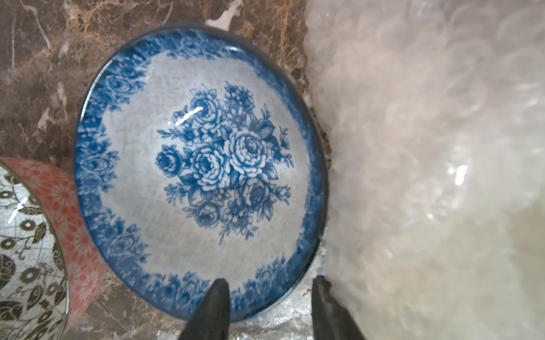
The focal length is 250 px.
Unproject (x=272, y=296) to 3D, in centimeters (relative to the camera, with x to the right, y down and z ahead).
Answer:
(0.0, 4.7, 10.1)

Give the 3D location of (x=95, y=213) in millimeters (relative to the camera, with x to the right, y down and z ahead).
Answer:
(-85, 19, 119)

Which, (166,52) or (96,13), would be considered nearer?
(166,52)

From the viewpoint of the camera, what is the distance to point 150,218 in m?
0.14

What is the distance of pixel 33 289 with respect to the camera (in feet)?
0.60

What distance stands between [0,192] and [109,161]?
0.12 metres

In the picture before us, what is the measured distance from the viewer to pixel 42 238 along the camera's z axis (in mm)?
191

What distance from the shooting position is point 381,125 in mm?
63

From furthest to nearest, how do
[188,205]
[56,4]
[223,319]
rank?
[56,4]
[188,205]
[223,319]

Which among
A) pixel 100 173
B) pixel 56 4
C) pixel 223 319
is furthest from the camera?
pixel 56 4

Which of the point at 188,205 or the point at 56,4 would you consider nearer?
the point at 188,205

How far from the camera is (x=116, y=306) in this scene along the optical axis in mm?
206

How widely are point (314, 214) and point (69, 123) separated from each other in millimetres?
199

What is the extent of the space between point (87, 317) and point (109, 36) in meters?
0.22

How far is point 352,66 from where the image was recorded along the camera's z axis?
69 millimetres

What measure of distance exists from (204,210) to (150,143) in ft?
0.15

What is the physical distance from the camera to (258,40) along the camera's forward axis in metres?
0.14

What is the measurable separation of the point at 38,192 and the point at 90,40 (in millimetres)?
103

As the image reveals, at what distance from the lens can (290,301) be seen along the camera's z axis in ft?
0.54

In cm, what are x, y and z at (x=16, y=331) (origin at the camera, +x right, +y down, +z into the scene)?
(-16.4, 9.6, 16.3)

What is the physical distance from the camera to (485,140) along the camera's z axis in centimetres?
5.1

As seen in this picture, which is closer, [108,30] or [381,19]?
[381,19]
